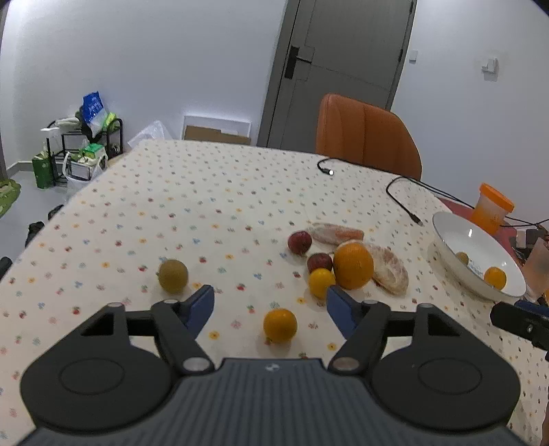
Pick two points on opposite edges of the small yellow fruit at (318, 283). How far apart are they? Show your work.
True size ~ 2.6 cm
Edge pixels: (312, 294), (328, 270)
Size in pixels = sqrt((328 - 312)**2 + (294 - 270)**2) = 29 px
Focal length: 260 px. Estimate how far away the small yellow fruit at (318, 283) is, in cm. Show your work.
Distance from the camera = focal length * true size / size in pixels = 260 * 2.6 / 29 = 23.3 cm
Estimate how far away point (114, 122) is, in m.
1.439
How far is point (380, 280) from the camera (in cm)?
25.1
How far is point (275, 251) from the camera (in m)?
0.269
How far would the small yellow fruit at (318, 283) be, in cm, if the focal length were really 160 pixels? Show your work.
Distance from the camera = focal length * true size / size in pixels = 160 * 2.6 / 29 = 14.3 cm
